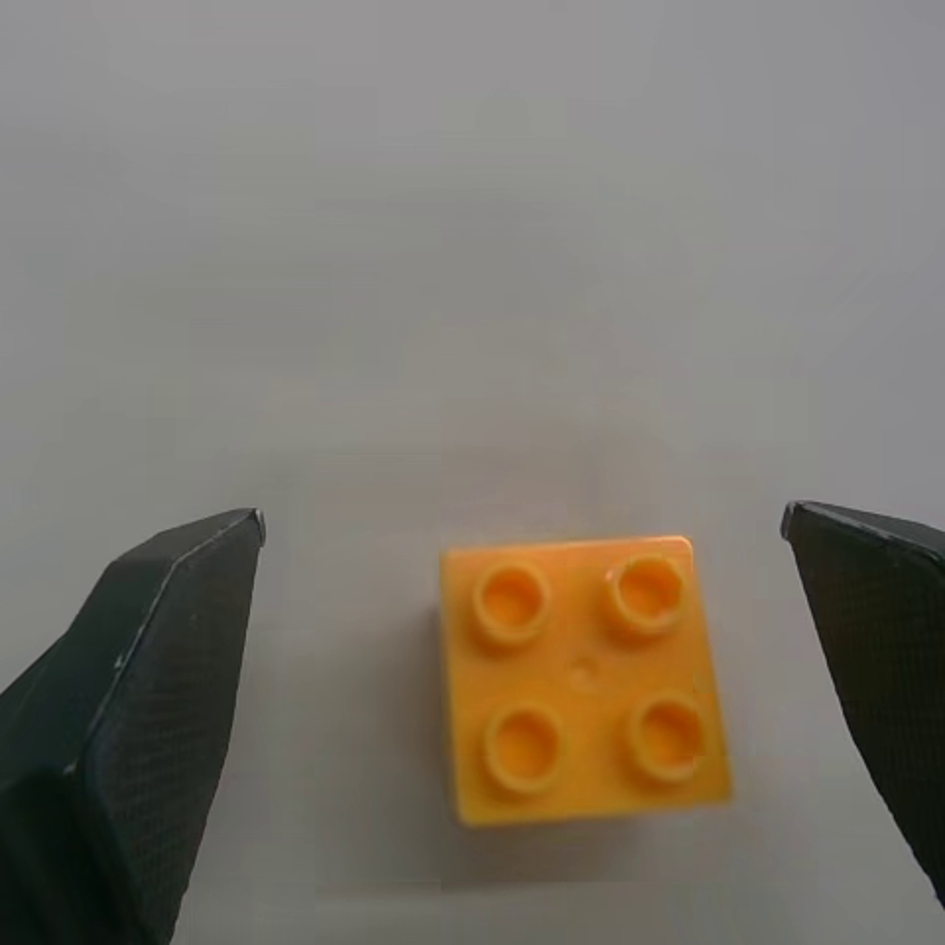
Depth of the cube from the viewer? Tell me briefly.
The camera sees the cube at a depth of 0.090 meters.
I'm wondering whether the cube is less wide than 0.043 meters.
yep
